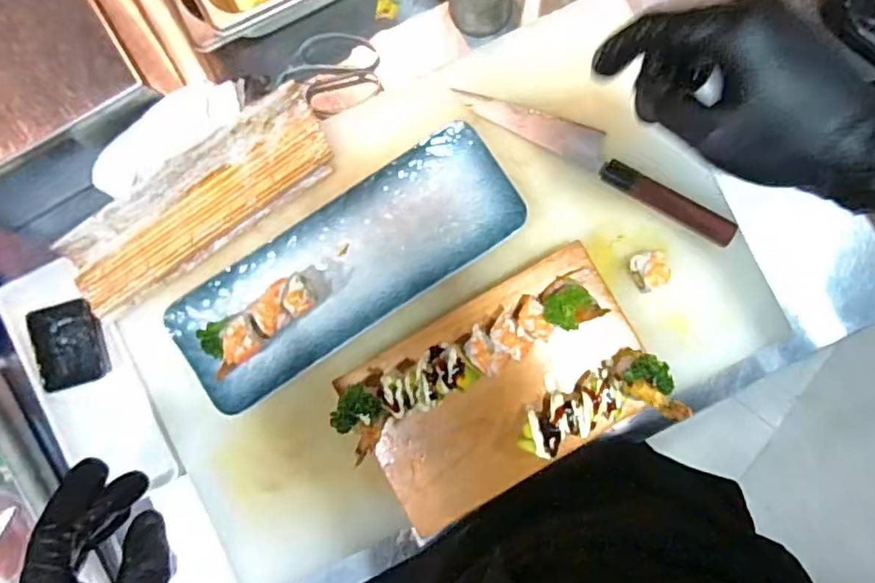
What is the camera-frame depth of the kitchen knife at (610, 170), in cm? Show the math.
Edges: (458, 89), (734, 238)
Actual size across the view ≈ 30.8 cm
Size in the image = √((734 − 458)² + (238 − 89)²) = 314 px
Focal length ≈ 580 px
Distance from the camera = focal length × actual size ÷ size in the image = 580 × 30.8 ÷ 314 = 56.9 cm
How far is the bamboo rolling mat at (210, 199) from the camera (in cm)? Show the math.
Edges: (77, 288), (318, 119)
Actual size across the view ≈ 28.5 cm
Size in the image = √((318 − 77)² + (288 − 119)²) = 294 px
Distance from the camera = focal length × actual size ÷ size in the image = 580 × 28.5 ÷ 294 = 56.2 cm
